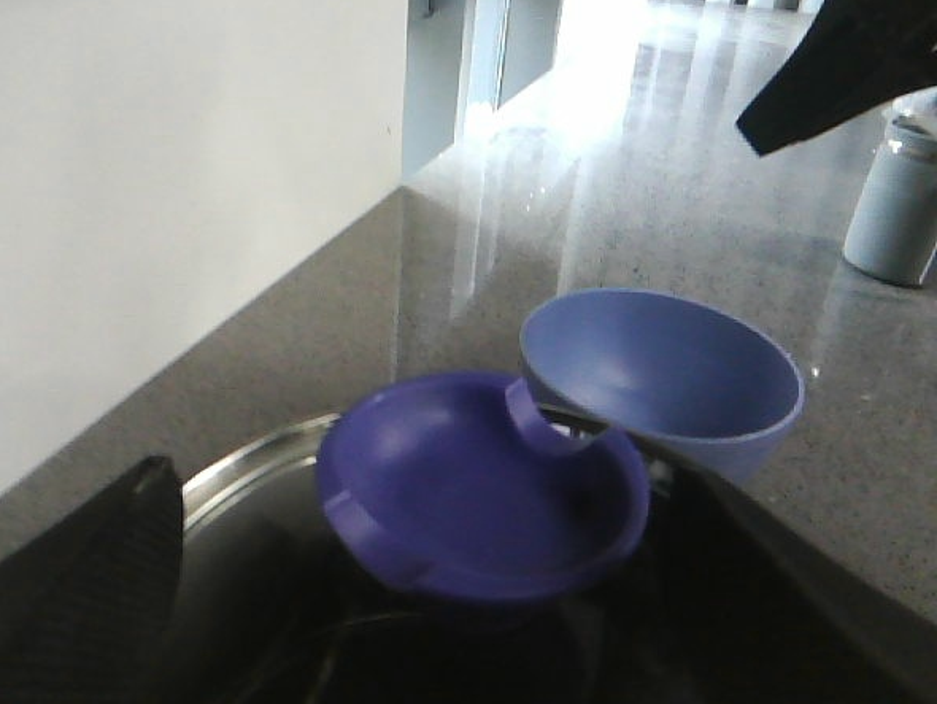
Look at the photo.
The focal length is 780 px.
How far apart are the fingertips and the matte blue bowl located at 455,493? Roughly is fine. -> 4cm.
